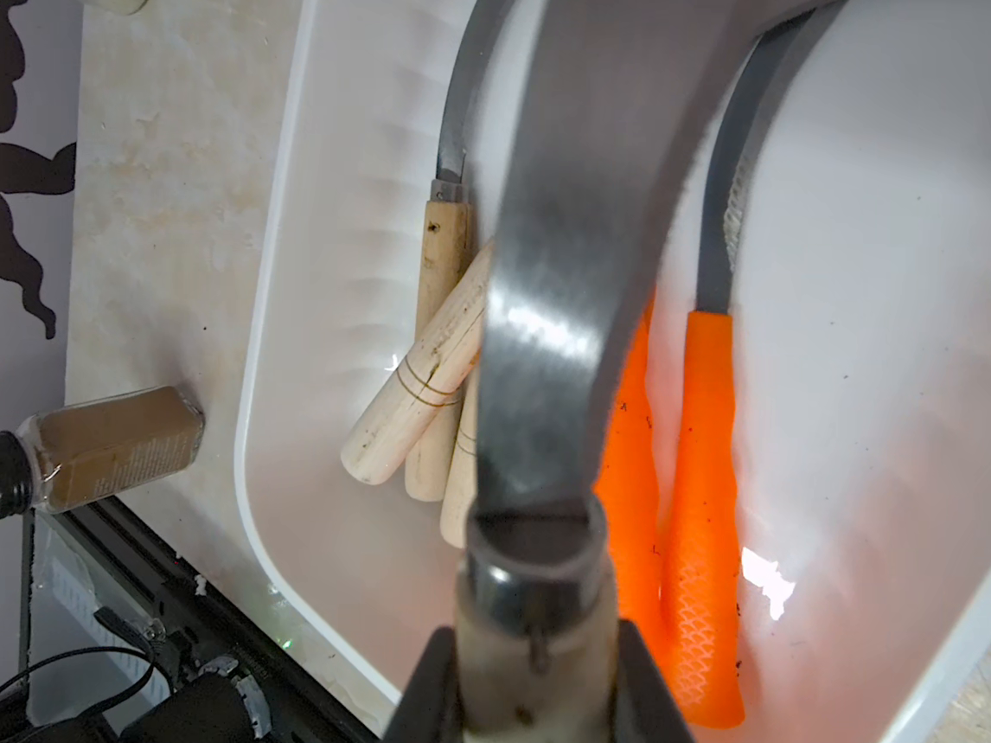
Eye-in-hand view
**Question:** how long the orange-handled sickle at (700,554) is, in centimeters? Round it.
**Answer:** 15

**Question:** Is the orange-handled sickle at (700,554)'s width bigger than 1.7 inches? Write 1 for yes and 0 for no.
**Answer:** 0

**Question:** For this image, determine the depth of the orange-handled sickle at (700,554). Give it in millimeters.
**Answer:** 217

